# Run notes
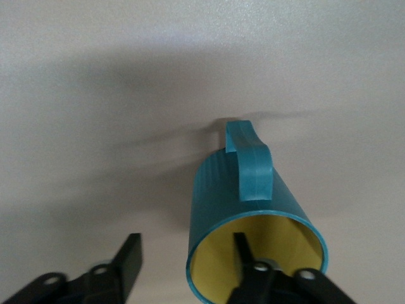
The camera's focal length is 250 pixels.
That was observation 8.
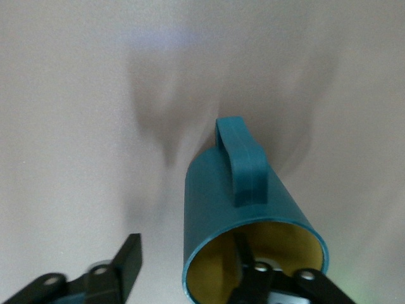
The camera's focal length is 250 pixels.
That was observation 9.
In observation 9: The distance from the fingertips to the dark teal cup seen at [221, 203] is 51 mm.
